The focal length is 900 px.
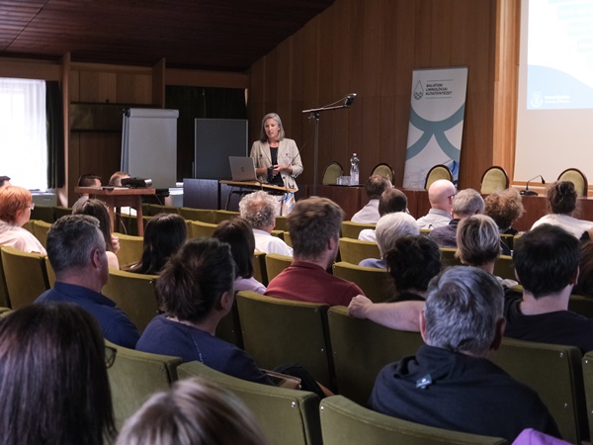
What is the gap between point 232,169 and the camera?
11138 mm

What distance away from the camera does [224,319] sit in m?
4.18

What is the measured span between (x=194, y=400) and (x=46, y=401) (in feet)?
1.93

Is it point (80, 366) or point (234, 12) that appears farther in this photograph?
point (234, 12)

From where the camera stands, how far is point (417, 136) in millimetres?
13482

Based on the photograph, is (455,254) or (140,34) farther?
(140,34)

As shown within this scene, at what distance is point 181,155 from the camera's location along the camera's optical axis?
15203mm

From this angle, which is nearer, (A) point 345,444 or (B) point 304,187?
(A) point 345,444

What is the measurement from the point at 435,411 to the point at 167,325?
3.55 ft

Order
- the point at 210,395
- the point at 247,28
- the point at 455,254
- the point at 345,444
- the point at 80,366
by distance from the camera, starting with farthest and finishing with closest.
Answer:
the point at 247,28, the point at 455,254, the point at 345,444, the point at 80,366, the point at 210,395

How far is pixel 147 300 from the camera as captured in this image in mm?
4406

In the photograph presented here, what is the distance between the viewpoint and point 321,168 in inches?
594

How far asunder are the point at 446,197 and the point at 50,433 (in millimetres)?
5736

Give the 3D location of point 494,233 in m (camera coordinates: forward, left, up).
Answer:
(4.30, -0.95, -0.05)

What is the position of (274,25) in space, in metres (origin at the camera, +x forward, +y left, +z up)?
(14.74, 0.36, 3.21)

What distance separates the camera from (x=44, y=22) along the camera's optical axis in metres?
12.5

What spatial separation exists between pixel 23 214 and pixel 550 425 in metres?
4.37

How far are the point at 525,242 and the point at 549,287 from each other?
19cm

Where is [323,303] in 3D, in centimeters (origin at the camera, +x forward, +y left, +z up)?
(392, -12, -35)

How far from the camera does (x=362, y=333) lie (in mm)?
3432

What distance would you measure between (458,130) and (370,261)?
8177 millimetres

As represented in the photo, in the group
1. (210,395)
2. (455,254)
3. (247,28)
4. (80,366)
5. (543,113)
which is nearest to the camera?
(210,395)

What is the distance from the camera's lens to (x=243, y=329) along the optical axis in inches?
157
